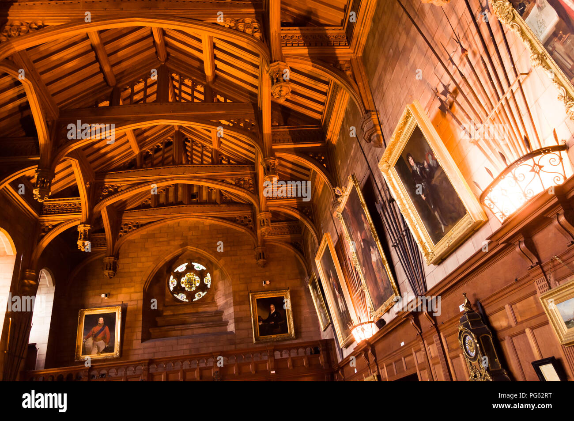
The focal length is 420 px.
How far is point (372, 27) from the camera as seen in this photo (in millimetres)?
7027

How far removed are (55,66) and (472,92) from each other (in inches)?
338

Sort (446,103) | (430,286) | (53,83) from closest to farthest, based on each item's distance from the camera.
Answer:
1. (446,103)
2. (430,286)
3. (53,83)

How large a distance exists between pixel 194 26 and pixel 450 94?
4.80m

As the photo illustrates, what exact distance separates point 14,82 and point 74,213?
422cm

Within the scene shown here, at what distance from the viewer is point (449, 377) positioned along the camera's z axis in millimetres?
5320

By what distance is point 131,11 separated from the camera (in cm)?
726

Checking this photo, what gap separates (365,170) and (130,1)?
16.8ft

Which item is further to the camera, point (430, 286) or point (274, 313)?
point (274, 313)

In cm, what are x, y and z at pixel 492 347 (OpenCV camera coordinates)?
(213, 142, 436)

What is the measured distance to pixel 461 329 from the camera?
4.76m

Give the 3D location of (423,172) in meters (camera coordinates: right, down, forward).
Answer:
(1.71, -0.47, 5.26)

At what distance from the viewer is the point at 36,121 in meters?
8.85

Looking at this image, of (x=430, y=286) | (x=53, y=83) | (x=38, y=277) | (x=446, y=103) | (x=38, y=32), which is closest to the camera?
(x=446, y=103)

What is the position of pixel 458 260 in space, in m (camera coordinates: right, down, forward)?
(2.04, 0.60, 4.99)

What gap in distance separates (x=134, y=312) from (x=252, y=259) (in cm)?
412

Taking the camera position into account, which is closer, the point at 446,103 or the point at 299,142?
the point at 446,103

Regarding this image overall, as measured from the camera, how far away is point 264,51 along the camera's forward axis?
719 centimetres

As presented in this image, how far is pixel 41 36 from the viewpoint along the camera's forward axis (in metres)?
7.08

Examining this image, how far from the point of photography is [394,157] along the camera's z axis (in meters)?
5.92

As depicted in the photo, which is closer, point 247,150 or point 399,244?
point 399,244

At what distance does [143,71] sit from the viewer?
10844 millimetres

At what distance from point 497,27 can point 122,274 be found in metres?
13.1
